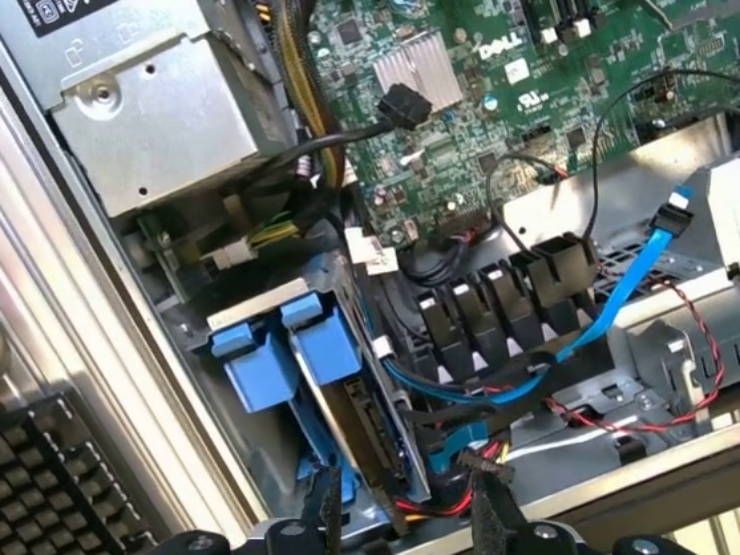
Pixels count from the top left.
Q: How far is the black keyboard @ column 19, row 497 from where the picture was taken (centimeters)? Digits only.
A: 36.7
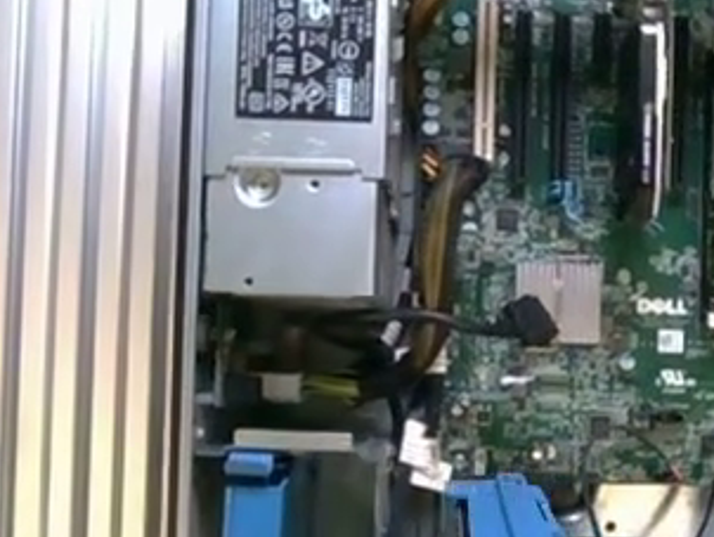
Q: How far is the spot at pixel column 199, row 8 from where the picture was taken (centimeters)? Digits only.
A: 35.4
